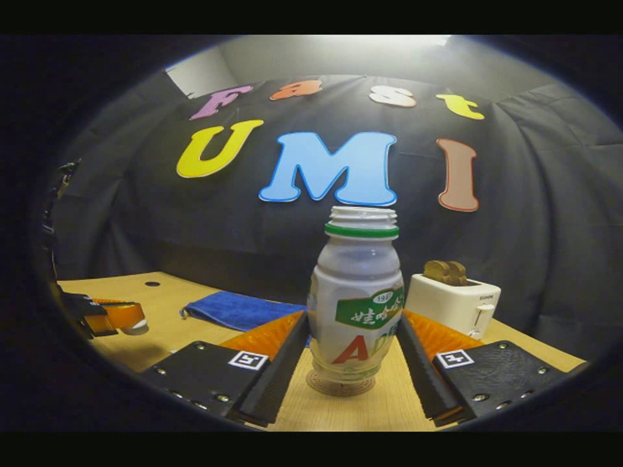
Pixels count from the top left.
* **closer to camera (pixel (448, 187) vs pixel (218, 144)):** pixel (448, 187)
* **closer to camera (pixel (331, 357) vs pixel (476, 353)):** pixel (476, 353)
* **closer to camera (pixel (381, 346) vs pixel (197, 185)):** pixel (381, 346)
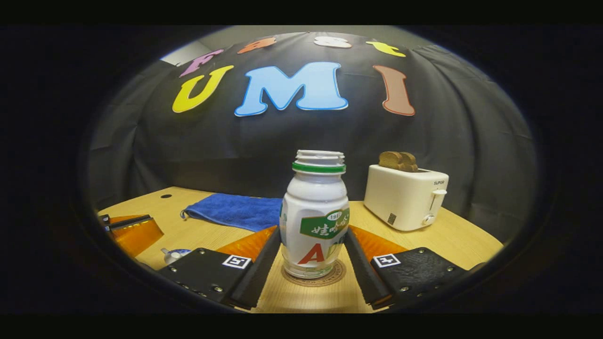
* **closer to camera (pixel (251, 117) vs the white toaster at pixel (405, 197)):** the white toaster at pixel (405, 197)
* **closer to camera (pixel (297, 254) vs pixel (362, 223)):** pixel (297, 254)
